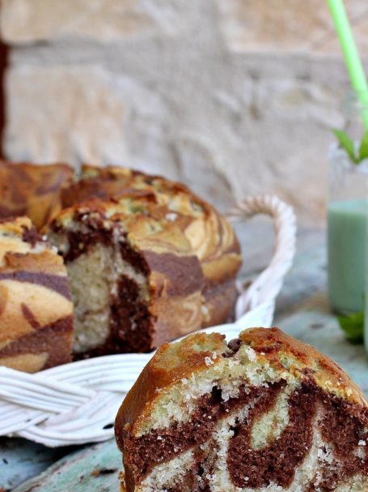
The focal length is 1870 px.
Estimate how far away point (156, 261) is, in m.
0.89
